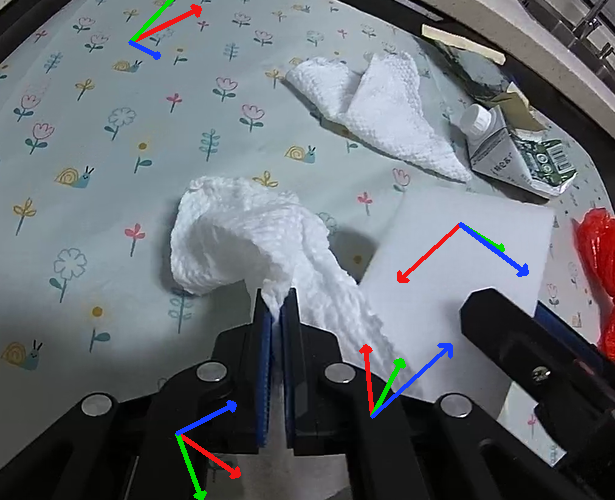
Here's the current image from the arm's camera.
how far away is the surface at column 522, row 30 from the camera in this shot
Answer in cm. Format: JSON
{"estimate_cm": 37}
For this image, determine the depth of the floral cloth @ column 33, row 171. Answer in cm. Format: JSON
{"estimate_cm": 16}
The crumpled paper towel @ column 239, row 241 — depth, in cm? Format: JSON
{"estimate_cm": 13}
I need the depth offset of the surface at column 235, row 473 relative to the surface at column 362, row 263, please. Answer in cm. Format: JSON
{"estimate_cm": -7}
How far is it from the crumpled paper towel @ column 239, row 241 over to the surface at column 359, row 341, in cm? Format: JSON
{"estimate_cm": 6}
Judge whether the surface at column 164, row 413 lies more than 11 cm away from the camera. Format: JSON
{"estimate": false}
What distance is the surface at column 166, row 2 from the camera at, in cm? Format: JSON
{"estimate_cm": 25}
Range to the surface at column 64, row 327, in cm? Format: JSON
{"estimate_cm": 14}
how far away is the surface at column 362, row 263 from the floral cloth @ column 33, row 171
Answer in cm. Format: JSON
{"estimate_cm": 19}
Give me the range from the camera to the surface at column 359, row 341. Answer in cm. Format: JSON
{"estimate_cm": 13}
